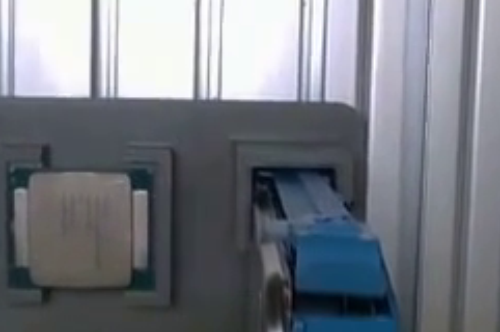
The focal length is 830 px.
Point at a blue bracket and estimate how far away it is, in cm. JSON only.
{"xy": [343, 308], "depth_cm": 16.4}
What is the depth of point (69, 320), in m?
0.311
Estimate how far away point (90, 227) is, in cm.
29.7
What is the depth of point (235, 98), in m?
0.313
